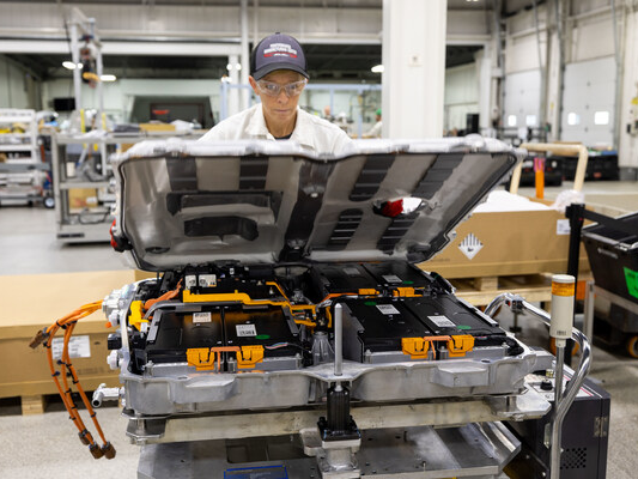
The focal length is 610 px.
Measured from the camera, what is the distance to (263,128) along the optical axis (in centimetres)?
227

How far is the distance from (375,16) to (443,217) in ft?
45.1

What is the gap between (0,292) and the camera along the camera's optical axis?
362 cm

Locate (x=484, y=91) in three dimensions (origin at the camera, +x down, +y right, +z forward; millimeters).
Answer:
(-3912, 4370, 16180)

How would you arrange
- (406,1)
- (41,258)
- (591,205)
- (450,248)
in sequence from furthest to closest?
(41,258)
(406,1)
(591,205)
(450,248)

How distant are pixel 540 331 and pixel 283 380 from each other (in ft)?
11.7

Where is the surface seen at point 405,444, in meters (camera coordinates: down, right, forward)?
(0.56, 0.23, 1.67)

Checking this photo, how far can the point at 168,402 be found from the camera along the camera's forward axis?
4.22 ft

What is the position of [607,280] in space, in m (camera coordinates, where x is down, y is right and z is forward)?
(0.24, 1.67, 3.54)

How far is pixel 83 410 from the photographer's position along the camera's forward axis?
3.36 m

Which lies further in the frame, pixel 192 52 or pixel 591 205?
pixel 192 52

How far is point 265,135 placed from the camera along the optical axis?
225cm

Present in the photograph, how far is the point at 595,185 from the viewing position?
1095 cm

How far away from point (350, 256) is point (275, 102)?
1.92ft

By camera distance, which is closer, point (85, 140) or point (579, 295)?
point (579, 295)

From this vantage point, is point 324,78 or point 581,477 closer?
point 581,477

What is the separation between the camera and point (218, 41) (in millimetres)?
14230

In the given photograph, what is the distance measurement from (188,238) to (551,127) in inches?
539

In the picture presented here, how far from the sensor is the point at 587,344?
1556 mm

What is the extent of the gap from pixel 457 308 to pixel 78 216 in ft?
24.1

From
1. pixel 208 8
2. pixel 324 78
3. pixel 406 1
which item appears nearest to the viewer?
pixel 406 1

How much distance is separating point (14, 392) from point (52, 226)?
652 centimetres

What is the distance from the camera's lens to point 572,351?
385 cm
